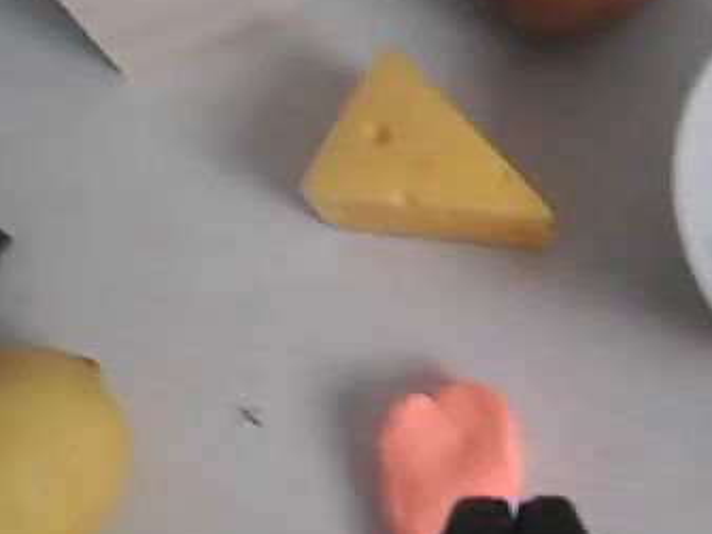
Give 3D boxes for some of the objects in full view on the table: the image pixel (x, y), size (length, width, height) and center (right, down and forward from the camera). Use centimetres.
- yellow cheese wedge: [398, 158]; [7.0, 4.6, 3.6]; [2.6, -3.3, 32.1] cm

